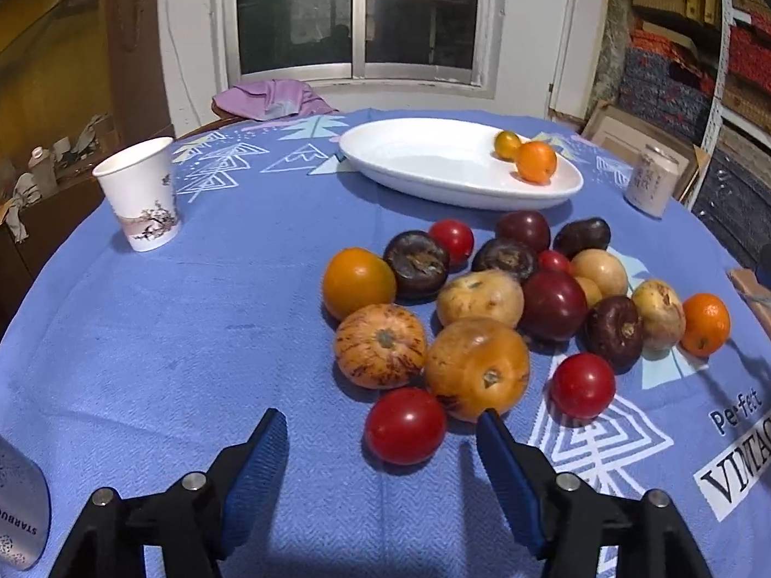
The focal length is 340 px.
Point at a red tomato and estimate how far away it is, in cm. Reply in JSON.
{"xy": [407, 426], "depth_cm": 11.5}
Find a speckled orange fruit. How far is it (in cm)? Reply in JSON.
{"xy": [477, 367], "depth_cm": 12.4}
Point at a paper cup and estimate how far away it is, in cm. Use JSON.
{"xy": [141, 195], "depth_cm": 19.9}
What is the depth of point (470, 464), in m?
0.13
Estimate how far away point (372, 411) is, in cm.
12.1
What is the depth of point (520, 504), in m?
0.07
